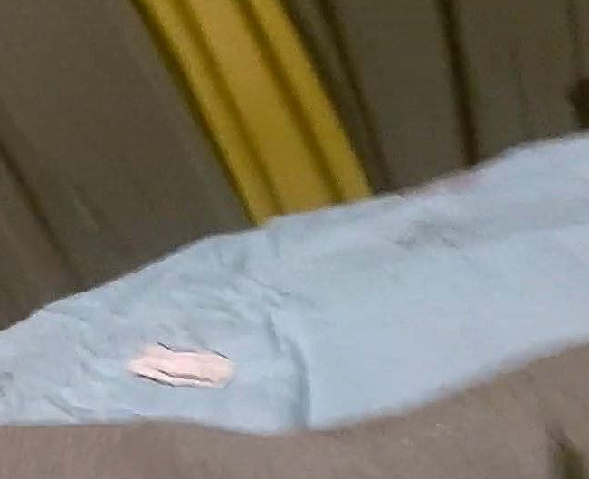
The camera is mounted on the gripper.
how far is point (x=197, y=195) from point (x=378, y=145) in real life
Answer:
34.3 centimeters
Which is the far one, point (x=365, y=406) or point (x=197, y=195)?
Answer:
point (x=197, y=195)
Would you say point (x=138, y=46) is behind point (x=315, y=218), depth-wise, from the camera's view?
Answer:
yes
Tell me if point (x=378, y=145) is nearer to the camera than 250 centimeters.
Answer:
yes
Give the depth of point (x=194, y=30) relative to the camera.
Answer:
112.0 centimeters
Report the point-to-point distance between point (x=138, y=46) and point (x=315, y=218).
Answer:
71.5 centimeters
